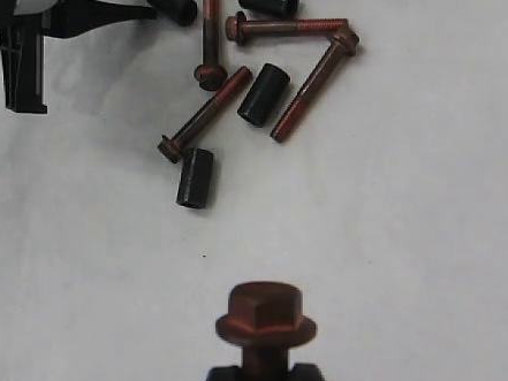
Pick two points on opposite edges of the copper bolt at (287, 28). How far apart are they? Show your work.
Actual size ≈ 7.0 cm
Edge pixels: (226, 28), (339, 28)
Size in pixels = 339 - 226 = 113 px
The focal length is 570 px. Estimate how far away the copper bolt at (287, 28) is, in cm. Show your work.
Distance = focal length * actual size / size in pixels = 570 * 7.0 / 113 = 35.3 cm
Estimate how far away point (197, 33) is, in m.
0.378
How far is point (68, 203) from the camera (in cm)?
38.4
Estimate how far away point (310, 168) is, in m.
0.330
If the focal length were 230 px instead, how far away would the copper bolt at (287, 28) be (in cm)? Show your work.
Distance = focal length * actual size / size in pixels = 230 * 7.0 / 113 = 14.2 cm
